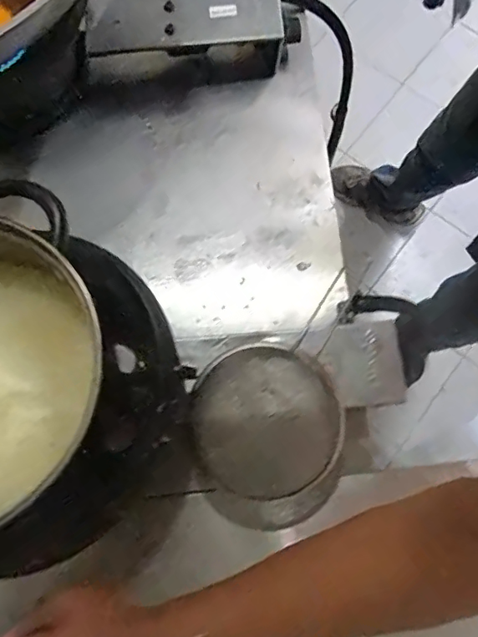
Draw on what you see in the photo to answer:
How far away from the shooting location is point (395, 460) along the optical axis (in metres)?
1.309

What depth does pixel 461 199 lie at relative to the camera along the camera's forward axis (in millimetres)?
1371

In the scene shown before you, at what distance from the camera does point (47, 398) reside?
0.445 meters

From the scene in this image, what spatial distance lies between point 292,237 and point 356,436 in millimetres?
247

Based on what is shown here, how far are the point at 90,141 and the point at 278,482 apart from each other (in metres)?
0.494

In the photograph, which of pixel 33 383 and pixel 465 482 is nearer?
pixel 465 482

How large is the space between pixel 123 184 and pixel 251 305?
0.786 ft

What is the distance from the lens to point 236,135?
69.1 cm

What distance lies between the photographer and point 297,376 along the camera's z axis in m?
0.525

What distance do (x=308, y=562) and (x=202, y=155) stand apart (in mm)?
512

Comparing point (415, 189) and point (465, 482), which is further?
point (415, 189)

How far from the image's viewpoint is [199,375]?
522mm

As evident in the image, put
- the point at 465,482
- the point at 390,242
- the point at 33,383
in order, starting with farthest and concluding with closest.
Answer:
the point at 390,242 → the point at 33,383 → the point at 465,482

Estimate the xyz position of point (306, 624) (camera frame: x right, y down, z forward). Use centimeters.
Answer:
(4.5, 20.1, 35.2)

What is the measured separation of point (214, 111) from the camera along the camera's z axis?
0.692 meters

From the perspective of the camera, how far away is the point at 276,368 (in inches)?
20.83

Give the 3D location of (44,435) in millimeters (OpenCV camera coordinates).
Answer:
(-158, 95, 436)

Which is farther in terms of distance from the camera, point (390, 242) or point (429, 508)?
point (390, 242)

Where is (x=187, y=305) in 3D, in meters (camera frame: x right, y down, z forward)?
(-0.061, -0.016, 0.621)

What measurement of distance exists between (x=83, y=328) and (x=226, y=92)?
1.329ft

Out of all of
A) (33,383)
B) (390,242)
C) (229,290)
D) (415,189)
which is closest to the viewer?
(33,383)

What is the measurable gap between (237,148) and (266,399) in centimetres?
34.8

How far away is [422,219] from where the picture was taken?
1425 millimetres
